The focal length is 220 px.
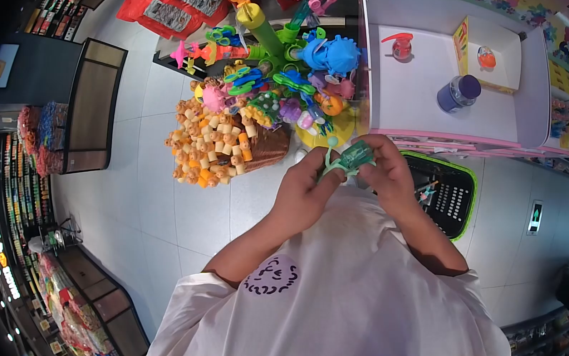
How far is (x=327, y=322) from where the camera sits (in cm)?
18.5

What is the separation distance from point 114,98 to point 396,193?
9.744 feet

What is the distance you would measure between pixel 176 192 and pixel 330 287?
69.74 inches

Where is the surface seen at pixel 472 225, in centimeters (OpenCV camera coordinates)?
(125.1, 31.3, 105.8)

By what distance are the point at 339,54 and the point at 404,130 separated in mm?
256

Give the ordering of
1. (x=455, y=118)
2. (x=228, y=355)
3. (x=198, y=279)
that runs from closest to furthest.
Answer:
(x=228, y=355) → (x=198, y=279) → (x=455, y=118)

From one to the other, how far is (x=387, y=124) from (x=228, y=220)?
140.3cm

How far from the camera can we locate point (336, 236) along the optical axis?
0.998 feet

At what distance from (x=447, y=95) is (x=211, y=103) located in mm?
467

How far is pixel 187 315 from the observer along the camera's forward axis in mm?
239

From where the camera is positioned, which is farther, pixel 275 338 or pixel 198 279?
pixel 198 279

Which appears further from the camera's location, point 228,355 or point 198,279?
point 198,279

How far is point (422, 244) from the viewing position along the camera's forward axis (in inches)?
11.84

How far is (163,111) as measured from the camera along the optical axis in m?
1.722

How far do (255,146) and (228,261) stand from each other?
0.588 m

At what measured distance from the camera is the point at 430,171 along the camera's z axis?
112.2 cm

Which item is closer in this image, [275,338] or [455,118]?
[275,338]

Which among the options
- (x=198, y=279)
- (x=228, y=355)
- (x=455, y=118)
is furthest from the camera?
(x=455, y=118)

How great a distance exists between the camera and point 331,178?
0.274 m

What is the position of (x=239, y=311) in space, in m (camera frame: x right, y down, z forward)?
(-0.052, 0.141, 0.203)

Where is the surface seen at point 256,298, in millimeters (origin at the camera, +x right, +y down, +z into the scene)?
(-35, 134, 219)

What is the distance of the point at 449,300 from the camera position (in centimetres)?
18.1

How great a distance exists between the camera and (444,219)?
94.2cm
